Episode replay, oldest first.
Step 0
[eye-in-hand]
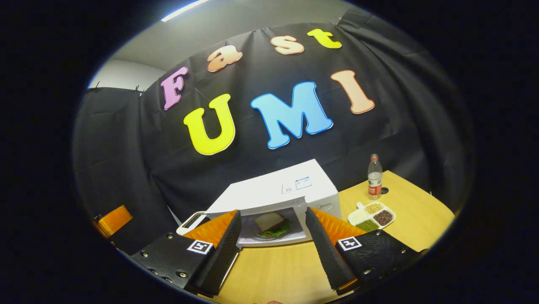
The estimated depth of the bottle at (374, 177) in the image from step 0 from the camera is 411 mm.
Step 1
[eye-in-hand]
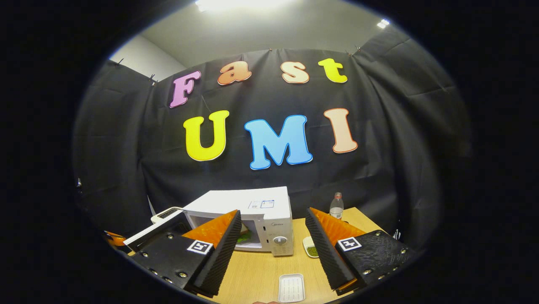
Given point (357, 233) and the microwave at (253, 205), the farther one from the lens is the microwave at (253, 205).
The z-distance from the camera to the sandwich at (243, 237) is 469 mm.
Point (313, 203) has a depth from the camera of 691 mm.
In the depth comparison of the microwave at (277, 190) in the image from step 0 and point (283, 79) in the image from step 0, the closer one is the microwave at (277, 190) in the image from step 0.
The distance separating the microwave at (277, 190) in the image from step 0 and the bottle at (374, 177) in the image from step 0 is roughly 391 mm.
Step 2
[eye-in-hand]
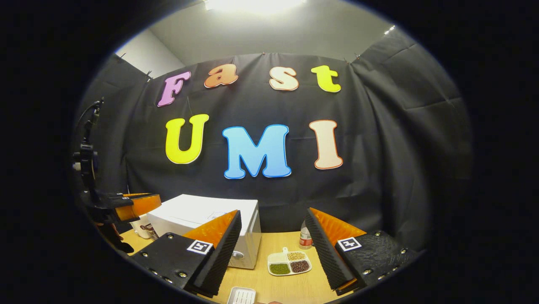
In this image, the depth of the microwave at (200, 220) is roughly 345 mm.
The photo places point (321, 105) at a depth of 689 mm.
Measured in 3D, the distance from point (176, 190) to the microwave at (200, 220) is 439 mm.
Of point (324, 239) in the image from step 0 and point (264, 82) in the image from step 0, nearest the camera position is point (324, 239) in the image from step 0.
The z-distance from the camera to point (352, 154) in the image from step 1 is 677 mm.
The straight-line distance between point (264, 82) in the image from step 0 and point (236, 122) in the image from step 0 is 274 mm.
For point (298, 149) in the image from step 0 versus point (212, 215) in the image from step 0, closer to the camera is point (212, 215) in the image from step 0.
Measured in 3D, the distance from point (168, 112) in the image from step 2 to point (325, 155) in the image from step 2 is 1019 mm.
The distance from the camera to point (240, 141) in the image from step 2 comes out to 665 mm.
